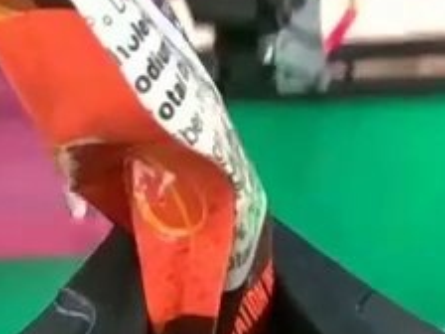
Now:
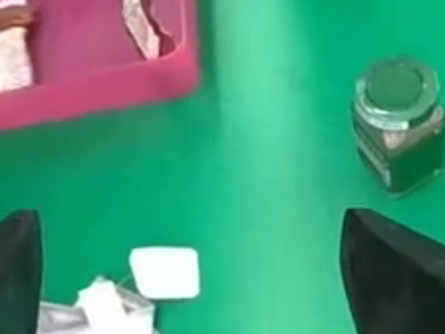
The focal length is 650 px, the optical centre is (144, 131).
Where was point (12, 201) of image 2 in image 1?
out of view
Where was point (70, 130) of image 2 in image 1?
out of view
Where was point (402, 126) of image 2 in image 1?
hidden
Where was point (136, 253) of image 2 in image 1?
out of view
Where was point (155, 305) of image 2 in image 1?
out of view
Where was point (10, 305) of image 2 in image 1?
on the gripper
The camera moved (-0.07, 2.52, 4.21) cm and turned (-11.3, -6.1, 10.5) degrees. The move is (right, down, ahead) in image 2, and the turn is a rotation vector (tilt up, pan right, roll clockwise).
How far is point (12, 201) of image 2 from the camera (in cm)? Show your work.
In image 1: out of view, so can't triangulate
Depth by eye ≈ 55.3 cm
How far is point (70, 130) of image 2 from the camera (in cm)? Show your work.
In image 1: out of view, so can't triangulate
Depth by eye ≈ 56.9 cm
